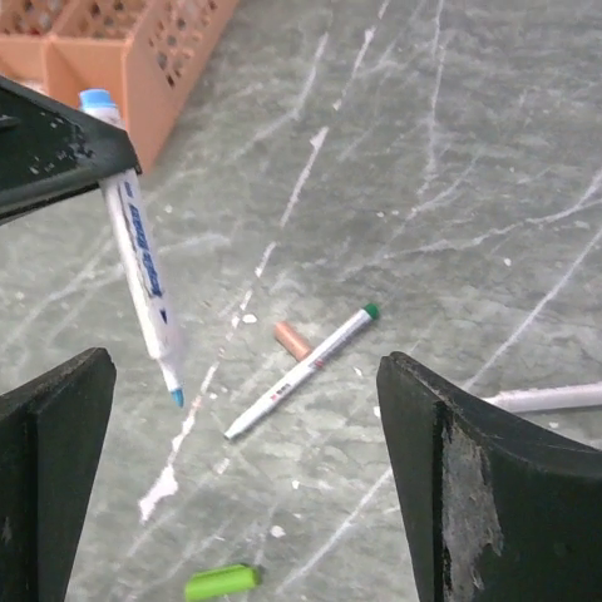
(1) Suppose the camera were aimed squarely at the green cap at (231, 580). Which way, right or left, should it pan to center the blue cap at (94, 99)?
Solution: Left
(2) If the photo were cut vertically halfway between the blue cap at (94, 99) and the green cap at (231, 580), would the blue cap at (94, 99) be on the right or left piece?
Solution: Left
